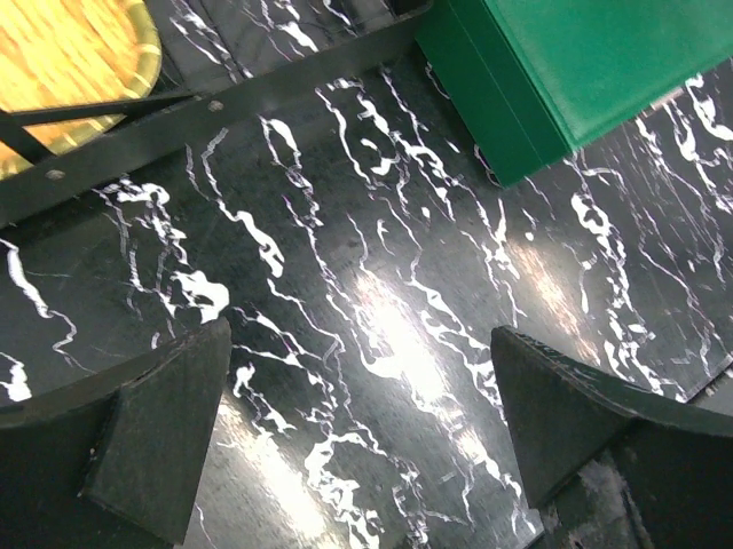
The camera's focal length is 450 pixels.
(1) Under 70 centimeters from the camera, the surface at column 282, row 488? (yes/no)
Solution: Yes.
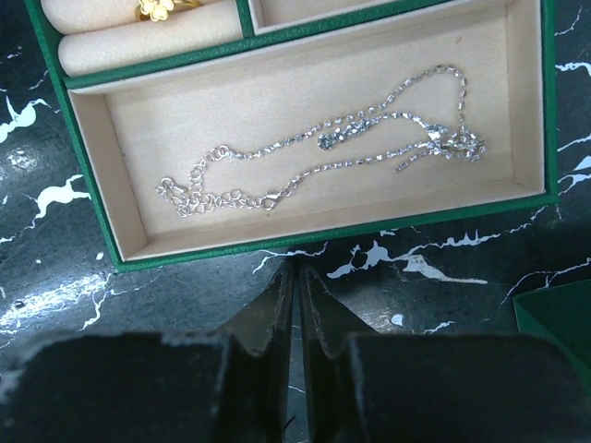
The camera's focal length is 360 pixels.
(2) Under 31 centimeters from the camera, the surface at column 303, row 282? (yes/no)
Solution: Yes.
